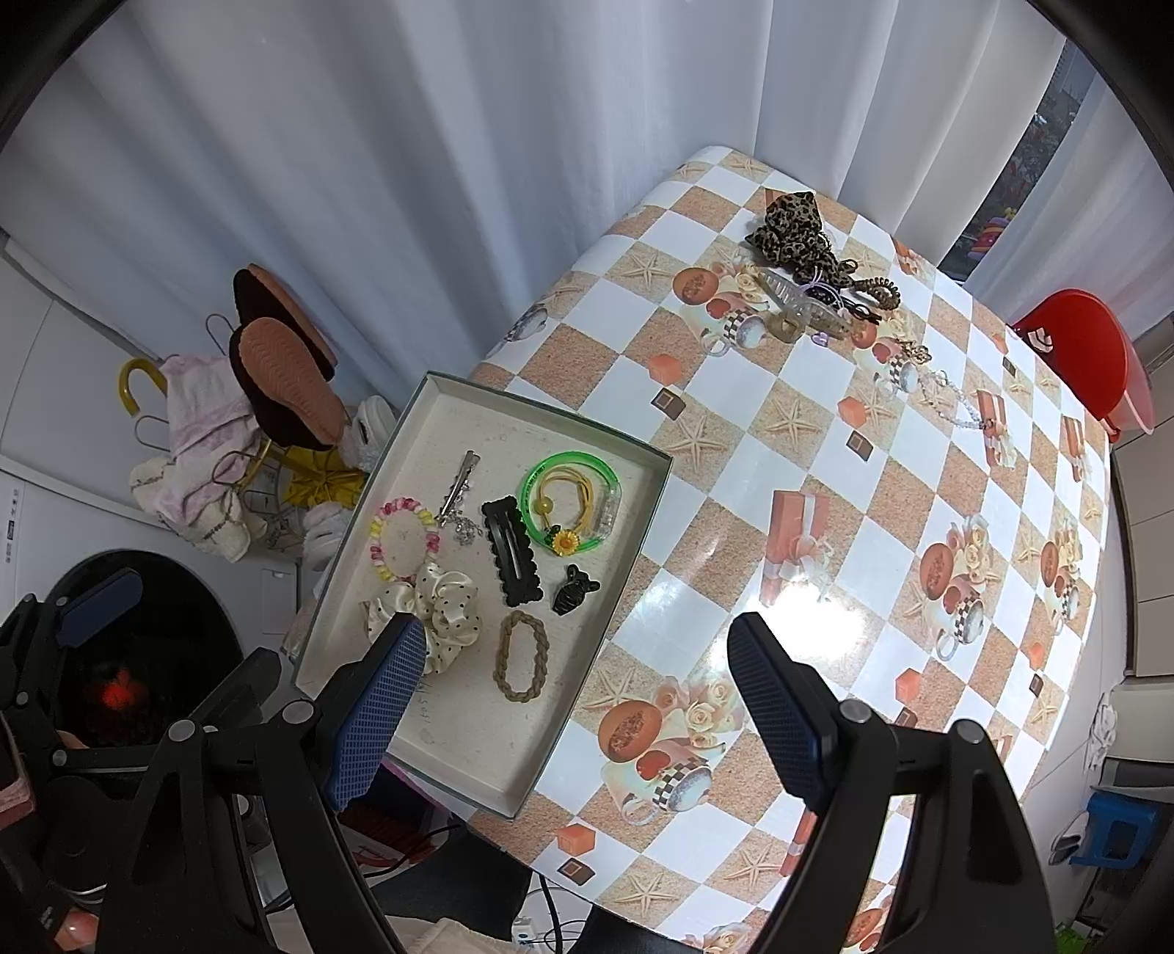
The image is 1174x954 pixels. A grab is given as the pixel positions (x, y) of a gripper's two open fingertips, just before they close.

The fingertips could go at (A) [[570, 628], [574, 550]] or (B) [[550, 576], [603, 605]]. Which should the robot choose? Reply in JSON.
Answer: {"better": "B", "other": "blocked"}

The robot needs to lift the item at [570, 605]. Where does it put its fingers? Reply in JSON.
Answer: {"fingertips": [[548, 576], [595, 611]]}

